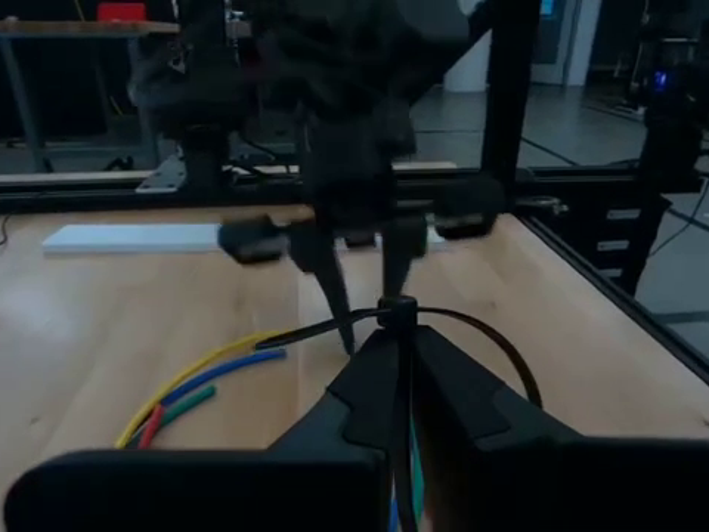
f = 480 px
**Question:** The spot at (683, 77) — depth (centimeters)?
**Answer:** About 57.5 centimeters.

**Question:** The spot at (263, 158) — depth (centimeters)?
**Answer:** About 62.9 centimeters.

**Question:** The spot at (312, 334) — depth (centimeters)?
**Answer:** About 32.5 centimeters.

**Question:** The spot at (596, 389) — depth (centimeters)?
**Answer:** About 28.7 centimeters.

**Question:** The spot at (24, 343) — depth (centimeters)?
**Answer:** About 32.5 centimeters.

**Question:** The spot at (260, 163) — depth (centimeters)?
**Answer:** About 62.8 centimeters.

